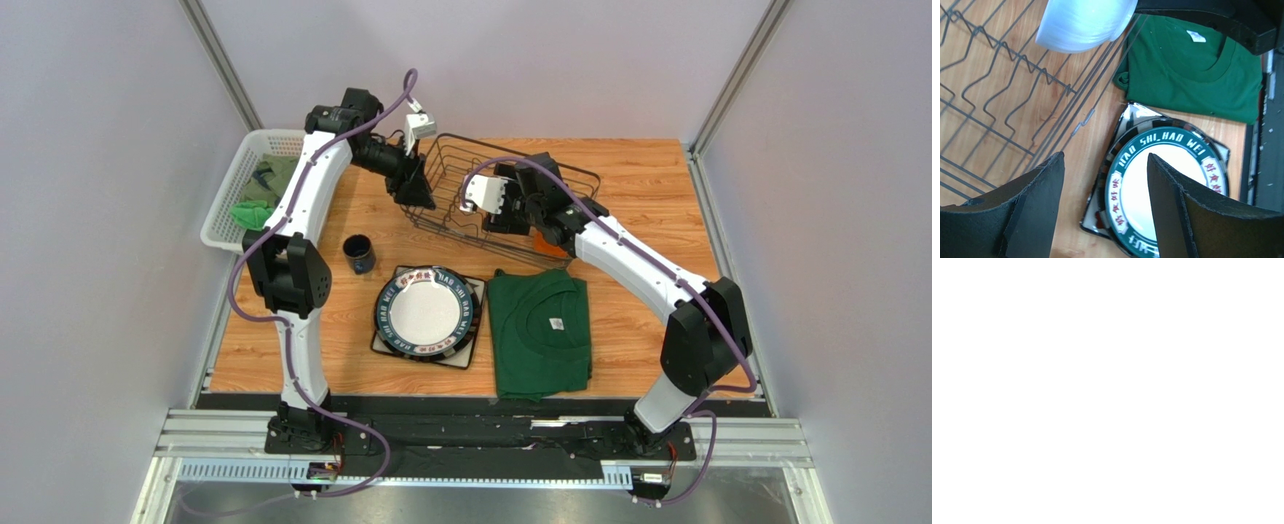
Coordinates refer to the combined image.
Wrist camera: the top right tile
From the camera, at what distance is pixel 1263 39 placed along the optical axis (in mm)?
152

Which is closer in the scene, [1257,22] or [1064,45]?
[1257,22]

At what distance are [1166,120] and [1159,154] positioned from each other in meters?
0.055

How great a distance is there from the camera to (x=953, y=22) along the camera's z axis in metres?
0.332

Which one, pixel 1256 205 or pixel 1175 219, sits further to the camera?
pixel 1256 205

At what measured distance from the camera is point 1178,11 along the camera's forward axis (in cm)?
18.4

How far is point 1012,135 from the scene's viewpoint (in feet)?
1.108

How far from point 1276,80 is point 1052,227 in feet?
1.785

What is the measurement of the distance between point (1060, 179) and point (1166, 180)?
0.063 metres

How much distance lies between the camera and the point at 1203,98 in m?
0.400

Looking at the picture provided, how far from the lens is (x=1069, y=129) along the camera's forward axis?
36.2 centimetres

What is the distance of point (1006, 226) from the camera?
0.063 meters

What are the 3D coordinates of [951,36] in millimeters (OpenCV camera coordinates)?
(-233, -133, 329)

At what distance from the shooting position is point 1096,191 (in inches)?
13.37

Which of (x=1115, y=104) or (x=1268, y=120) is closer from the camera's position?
(x=1115, y=104)

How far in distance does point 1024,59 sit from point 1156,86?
21.0 cm

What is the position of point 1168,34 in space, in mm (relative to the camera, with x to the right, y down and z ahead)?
(97, -163, 402)
